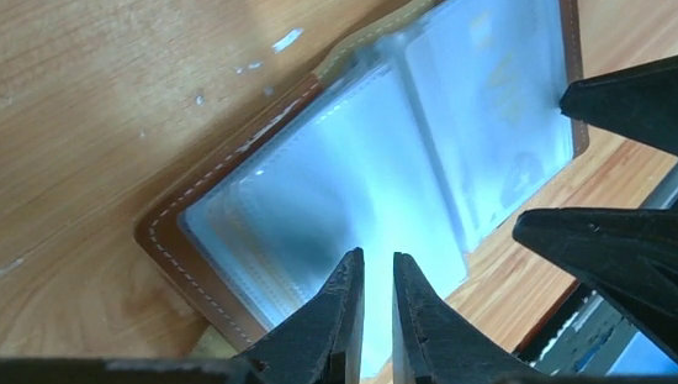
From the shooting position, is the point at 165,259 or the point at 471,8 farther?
the point at 471,8

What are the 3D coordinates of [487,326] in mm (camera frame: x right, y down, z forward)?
(73, 66, 254)

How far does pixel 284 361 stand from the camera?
0.077 meters

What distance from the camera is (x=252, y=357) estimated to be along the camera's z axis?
8.0 cm

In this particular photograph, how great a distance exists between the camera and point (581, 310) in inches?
13.14

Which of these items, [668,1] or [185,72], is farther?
[668,1]

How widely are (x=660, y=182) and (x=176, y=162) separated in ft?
1.111

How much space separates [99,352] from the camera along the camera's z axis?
0.427 feet

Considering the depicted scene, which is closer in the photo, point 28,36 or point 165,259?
point 28,36

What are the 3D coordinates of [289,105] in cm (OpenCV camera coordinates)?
(-1.2, -2.1, 13.4)

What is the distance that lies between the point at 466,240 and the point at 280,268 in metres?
0.077

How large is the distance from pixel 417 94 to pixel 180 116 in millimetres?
64

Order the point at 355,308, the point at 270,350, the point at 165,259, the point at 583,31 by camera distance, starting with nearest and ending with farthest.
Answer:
the point at 270,350 < the point at 355,308 < the point at 165,259 < the point at 583,31

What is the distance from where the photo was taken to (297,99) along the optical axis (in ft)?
0.443

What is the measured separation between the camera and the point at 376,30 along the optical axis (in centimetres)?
14.5

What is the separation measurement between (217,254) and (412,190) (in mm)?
62

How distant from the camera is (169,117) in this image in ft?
0.400

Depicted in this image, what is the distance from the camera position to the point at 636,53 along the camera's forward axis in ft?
0.850

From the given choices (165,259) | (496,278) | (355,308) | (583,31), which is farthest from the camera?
(496,278)

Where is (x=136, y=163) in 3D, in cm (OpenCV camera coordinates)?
(-4.4, -0.6, 12.1)

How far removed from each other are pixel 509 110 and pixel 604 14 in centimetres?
9.2

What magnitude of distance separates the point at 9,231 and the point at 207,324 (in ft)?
0.182

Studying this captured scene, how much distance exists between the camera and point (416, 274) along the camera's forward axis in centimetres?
12.2
